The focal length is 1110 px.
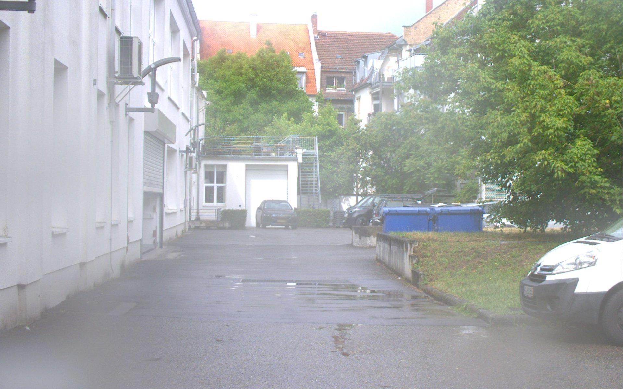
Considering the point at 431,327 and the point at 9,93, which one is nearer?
the point at 9,93

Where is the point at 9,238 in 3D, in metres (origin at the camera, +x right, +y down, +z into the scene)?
(-3.09, 0.49, 11.43)

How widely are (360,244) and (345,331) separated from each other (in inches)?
861

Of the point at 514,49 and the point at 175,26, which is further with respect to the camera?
the point at 175,26

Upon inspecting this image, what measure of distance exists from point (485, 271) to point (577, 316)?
7875 millimetres

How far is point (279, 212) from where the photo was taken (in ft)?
186

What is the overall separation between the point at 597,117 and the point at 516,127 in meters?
2.38

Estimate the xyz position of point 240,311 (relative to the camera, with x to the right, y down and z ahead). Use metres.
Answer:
(-0.89, 1.55, 14.39)

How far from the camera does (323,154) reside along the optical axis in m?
72.1

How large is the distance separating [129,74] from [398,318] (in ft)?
26.1

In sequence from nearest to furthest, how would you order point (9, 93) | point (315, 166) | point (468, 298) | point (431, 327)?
point (9, 93) → point (431, 327) → point (468, 298) → point (315, 166)

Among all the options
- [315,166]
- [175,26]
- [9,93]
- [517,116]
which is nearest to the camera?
[9,93]

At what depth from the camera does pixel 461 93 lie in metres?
24.1

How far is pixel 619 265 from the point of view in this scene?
1189 cm

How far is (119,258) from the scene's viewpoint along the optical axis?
67.0 feet

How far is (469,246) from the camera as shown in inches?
852

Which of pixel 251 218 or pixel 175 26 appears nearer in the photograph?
pixel 175 26

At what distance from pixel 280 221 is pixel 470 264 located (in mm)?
36271

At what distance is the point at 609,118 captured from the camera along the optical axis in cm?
2164

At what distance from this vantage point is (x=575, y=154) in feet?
65.0

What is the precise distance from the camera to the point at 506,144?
71.0 feet

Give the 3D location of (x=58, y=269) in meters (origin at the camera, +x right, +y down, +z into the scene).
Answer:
(-3.28, 1.03, 14.52)

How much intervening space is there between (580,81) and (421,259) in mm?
4820
